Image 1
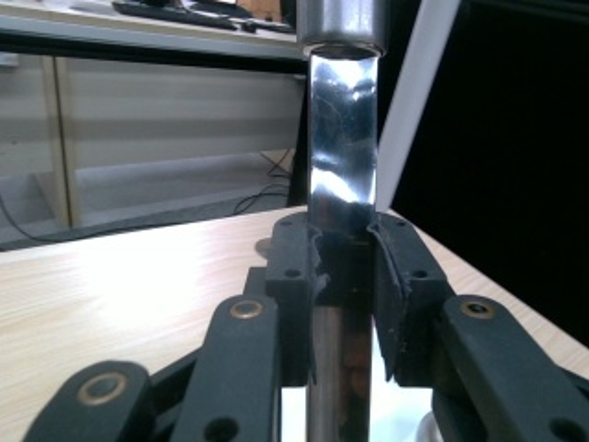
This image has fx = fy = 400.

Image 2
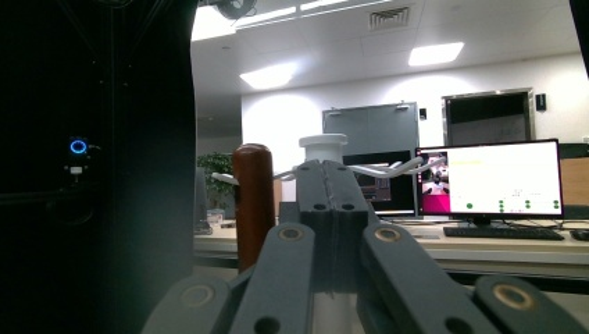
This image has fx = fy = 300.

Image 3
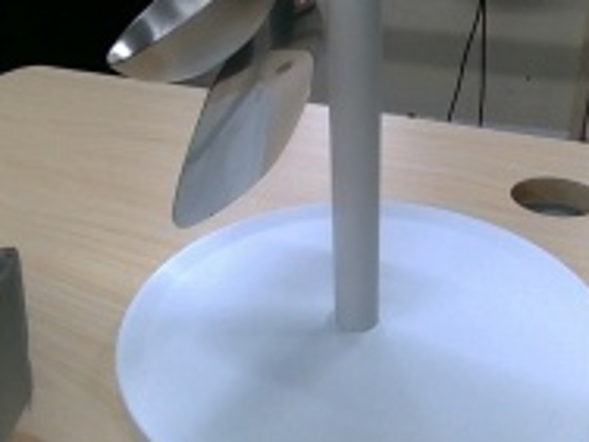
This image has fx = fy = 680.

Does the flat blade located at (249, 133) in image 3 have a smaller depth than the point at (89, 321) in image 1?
Yes.

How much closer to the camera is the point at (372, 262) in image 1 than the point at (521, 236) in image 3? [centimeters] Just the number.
27.2

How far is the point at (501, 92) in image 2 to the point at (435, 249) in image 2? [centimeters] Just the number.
335.8

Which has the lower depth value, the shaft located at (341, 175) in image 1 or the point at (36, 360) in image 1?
shaft located at (341, 175) in image 1

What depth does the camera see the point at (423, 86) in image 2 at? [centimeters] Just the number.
400.0

